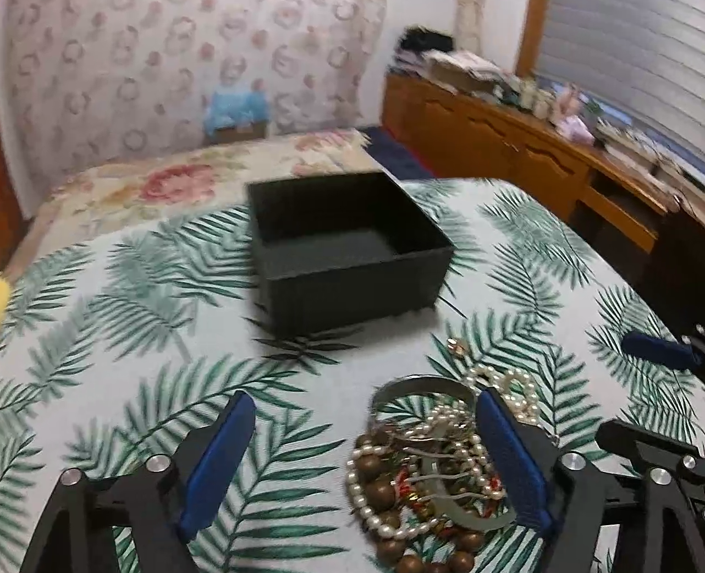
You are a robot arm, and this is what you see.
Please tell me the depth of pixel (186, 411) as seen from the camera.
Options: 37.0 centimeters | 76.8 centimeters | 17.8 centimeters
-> 17.8 centimeters
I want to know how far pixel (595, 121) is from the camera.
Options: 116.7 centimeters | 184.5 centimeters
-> 116.7 centimeters
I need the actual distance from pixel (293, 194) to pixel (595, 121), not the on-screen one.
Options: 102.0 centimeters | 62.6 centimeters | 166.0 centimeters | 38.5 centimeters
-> 166.0 centimeters
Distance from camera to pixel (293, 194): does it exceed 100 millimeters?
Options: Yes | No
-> Yes
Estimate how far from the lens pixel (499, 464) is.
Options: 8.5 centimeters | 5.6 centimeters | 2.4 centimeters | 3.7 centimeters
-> 8.5 centimeters
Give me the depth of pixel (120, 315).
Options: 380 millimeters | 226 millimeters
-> 226 millimeters
